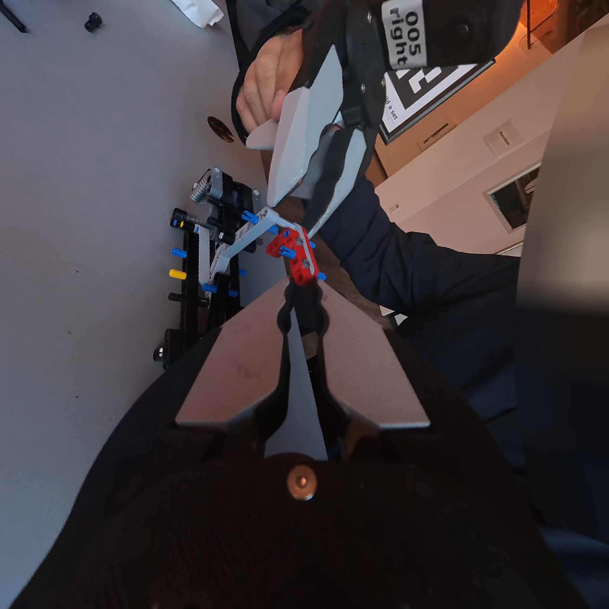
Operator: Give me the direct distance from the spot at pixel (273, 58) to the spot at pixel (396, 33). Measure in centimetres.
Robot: 8.6 centimetres
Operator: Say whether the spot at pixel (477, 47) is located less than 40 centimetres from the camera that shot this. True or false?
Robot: true
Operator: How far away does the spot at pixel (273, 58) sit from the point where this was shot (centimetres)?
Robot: 18.1 centimetres
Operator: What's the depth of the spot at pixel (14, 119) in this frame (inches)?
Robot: 6.1 inches
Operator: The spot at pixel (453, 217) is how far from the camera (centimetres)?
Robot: 236.0 centimetres
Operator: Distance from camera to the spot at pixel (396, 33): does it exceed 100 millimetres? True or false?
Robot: true
